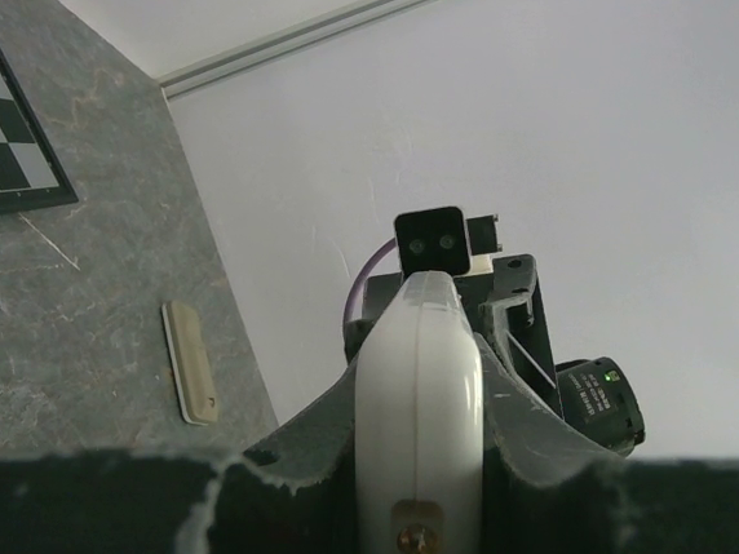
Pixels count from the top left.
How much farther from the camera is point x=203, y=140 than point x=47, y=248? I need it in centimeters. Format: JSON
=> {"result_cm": 43.8}
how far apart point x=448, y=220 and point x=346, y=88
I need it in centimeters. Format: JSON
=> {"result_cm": 63.2}
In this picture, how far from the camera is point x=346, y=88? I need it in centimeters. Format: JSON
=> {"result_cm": 89.0}
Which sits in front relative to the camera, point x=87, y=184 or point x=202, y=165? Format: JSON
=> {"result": "point x=87, y=184"}
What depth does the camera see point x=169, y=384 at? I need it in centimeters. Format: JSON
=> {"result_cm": 57.2}
